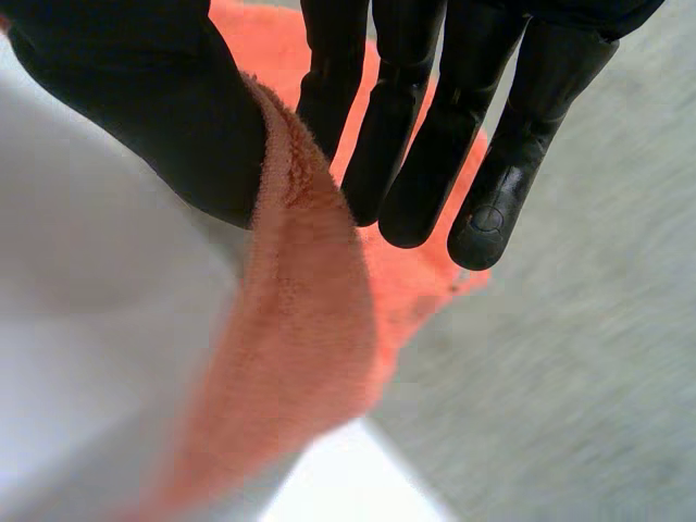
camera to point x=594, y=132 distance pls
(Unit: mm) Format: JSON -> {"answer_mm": 545}
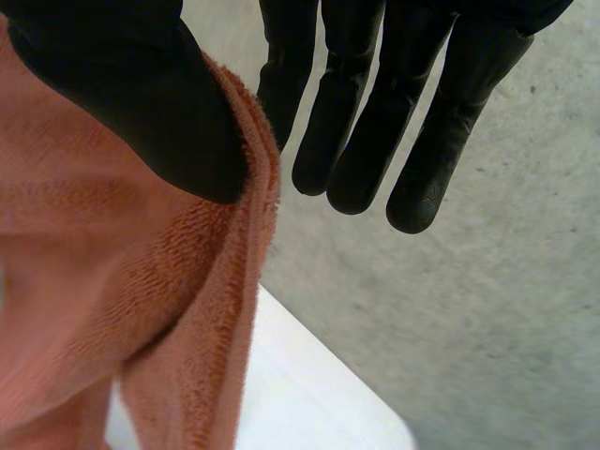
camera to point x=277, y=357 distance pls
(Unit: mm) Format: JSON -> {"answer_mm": 601}
